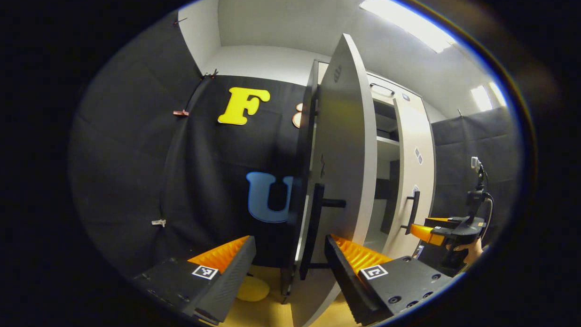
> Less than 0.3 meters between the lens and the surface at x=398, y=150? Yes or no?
No.
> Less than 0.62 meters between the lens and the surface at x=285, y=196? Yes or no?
No.
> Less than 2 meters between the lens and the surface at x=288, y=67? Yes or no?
Yes.
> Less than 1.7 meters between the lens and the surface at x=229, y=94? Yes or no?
Yes.
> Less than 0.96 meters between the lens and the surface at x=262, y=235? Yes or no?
Yes.
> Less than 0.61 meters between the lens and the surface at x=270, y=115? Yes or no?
No.
